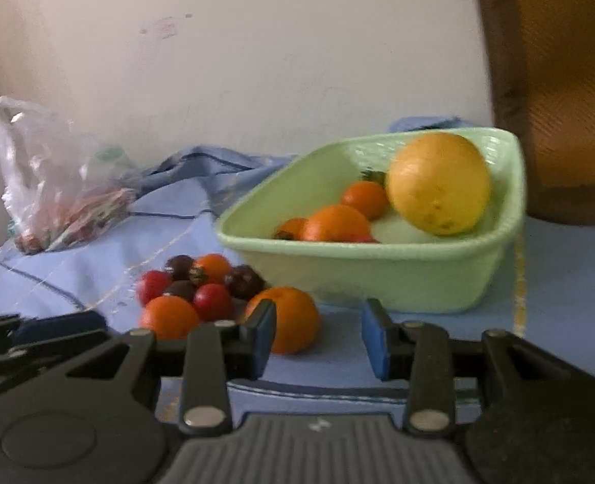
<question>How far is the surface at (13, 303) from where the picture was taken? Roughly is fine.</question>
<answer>36 cm</answer>
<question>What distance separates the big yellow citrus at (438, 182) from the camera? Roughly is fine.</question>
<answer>21 cm</answer>
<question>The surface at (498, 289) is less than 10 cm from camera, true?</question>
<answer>nope</answer>
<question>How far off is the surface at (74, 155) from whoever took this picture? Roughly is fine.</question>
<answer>45 cm</answer>
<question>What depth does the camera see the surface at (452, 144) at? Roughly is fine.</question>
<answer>21 cm</answer>
